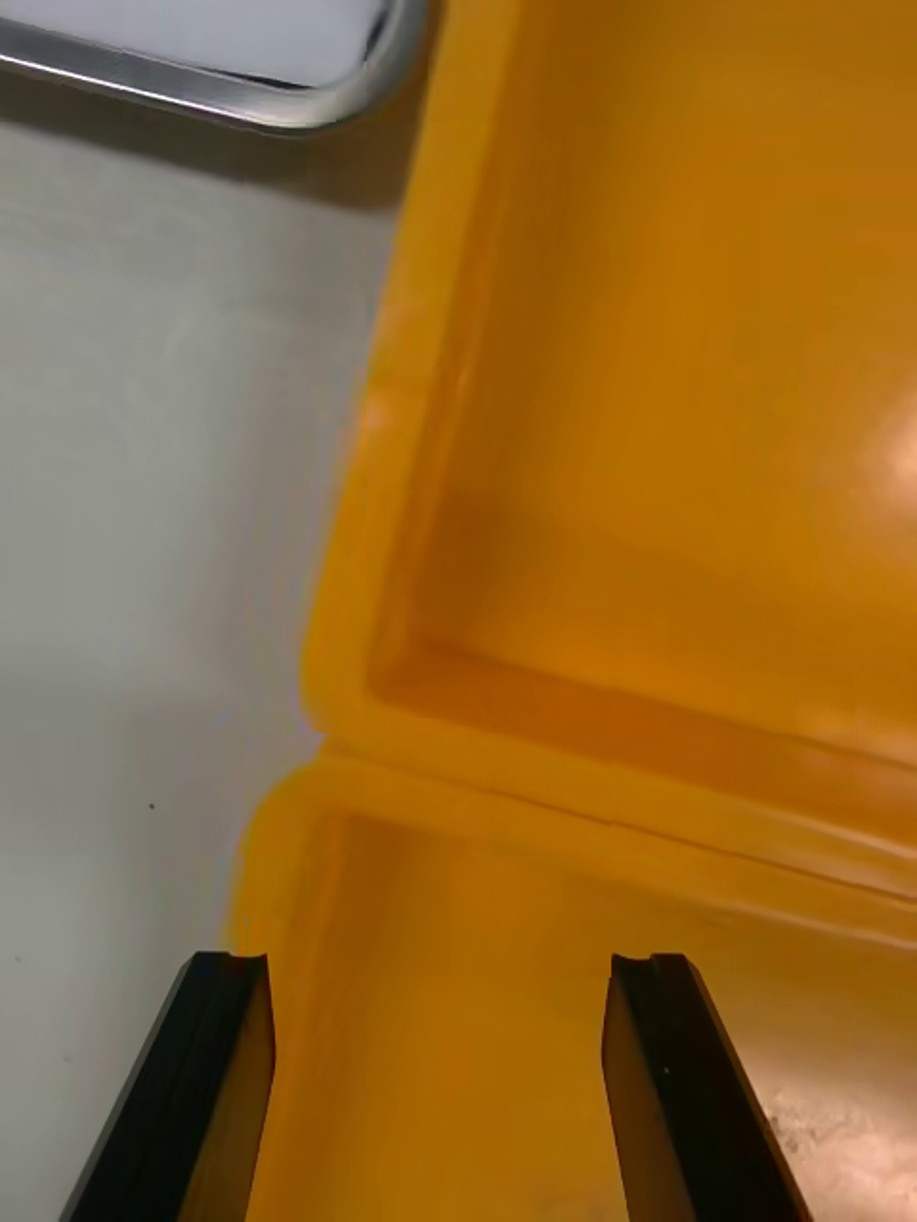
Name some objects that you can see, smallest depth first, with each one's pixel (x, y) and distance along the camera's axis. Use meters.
- metal tray: [226, 98], 0.214 m
- yellow plastic bin: [627, 527], 0.243 m
- yellow plastic bin: [440, 953], 0.271 m

